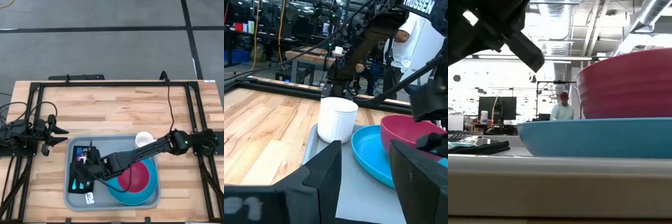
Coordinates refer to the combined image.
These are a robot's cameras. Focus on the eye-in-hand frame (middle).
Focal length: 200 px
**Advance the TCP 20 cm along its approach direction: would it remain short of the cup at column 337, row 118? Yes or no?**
Yes.

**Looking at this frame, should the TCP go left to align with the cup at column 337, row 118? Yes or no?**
Yes.

